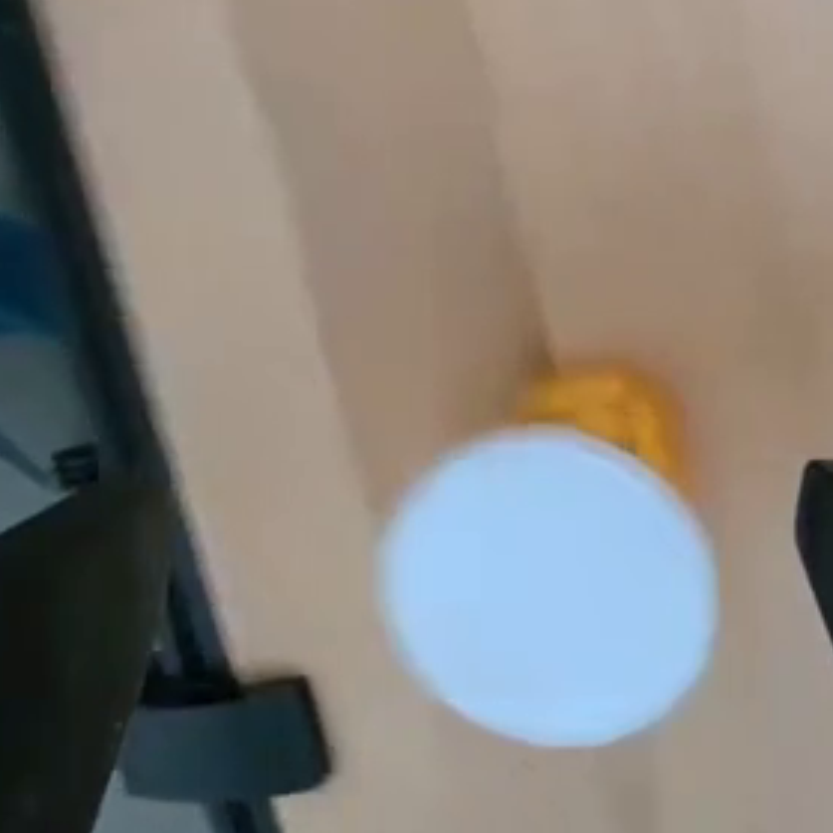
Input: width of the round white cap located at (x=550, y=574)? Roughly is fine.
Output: 5 cm.
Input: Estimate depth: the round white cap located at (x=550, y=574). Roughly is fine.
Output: 13 cm.
